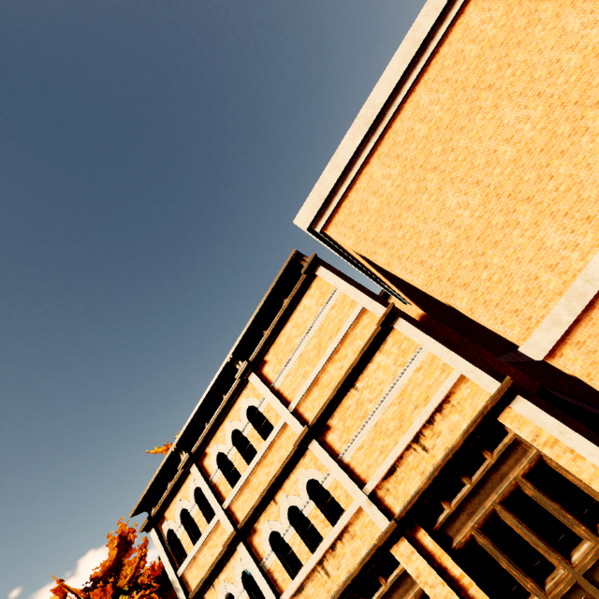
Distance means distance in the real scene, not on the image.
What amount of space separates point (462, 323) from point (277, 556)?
30.0 ft

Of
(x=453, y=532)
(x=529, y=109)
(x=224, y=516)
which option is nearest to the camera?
(x=453, y=532)

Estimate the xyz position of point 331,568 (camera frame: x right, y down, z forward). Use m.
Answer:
(0.80, 6.70, 7.46)

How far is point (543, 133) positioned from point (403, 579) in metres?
10.7

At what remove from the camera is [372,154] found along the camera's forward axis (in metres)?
8.99

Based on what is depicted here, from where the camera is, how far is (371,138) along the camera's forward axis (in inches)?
354

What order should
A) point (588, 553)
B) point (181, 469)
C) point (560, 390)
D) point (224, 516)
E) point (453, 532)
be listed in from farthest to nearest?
point (560, 390)
point (181, 469)
point (224, 516)
point (453, 532)
point (588, 553)

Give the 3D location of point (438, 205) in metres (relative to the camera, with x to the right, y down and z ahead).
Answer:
(3.59, -2.43, 7.73)

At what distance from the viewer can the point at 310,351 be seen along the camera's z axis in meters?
8.84

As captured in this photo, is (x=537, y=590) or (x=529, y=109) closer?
(x=537, y=590)

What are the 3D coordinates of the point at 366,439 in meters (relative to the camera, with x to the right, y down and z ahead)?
(1.69, 3.54, 7.58)

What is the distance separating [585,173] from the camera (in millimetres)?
6305

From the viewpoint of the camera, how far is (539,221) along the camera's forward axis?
657cm

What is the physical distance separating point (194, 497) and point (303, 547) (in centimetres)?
428

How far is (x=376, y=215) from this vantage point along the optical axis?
8.56 meters

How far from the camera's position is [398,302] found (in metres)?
28.2

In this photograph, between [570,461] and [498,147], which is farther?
[498,147]

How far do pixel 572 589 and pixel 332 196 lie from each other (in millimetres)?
10129

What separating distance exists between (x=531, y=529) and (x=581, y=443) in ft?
6.60

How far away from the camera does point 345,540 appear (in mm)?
7406

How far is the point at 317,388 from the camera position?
335 inches

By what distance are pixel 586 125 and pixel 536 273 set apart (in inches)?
132

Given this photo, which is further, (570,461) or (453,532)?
(453,532)
